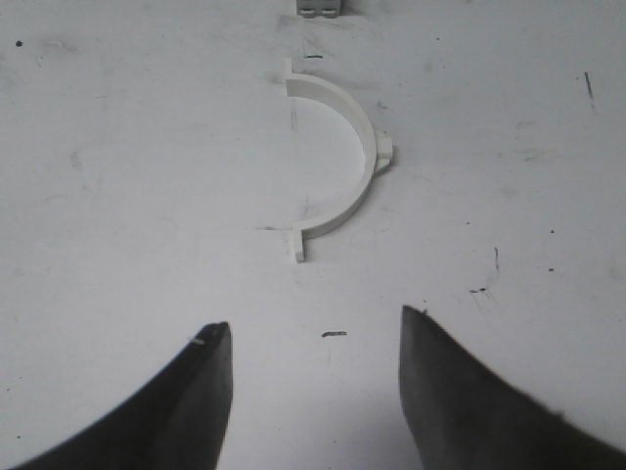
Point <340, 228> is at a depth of 33.0 centimetres.
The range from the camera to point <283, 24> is 39.3 centimetres.
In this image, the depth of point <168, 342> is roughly 30.3 centimetres.
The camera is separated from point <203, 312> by 31.0 centimetres.
